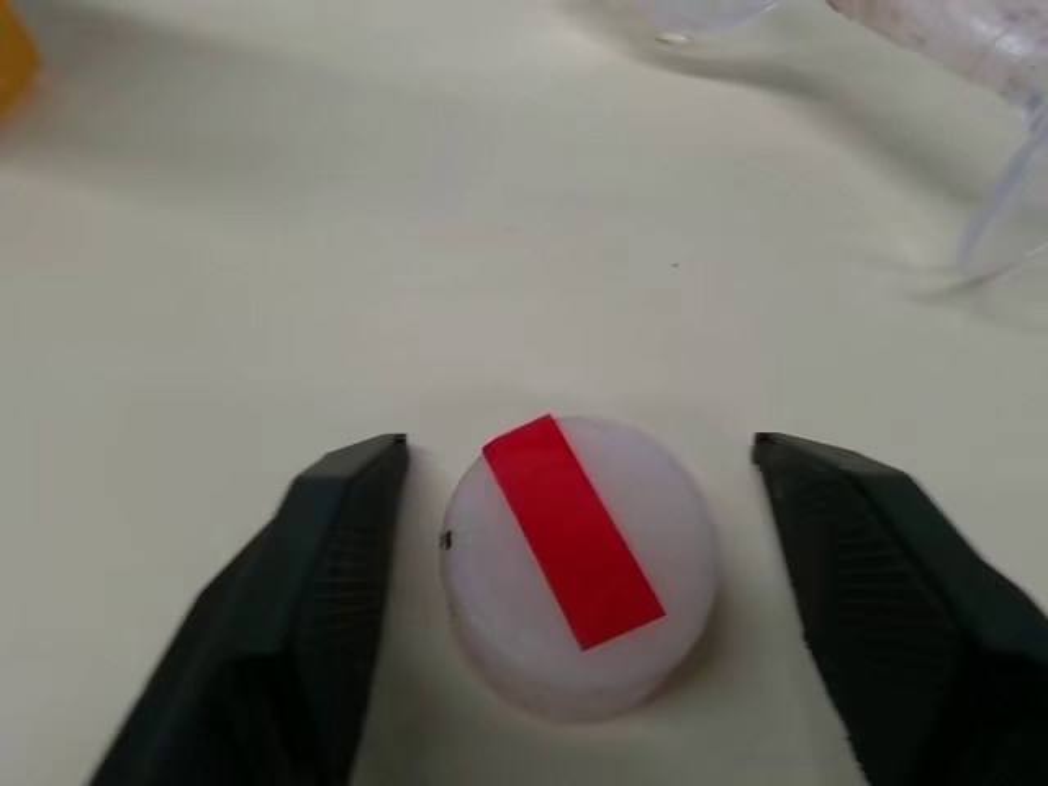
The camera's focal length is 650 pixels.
### Determine the physical width of the red-and-white cap. Measure in centimeters. Number only.
4.0

### If I'm looking through this camera, how far away is the red-and-white cap? Measure in centimeters. Number only.
8.2

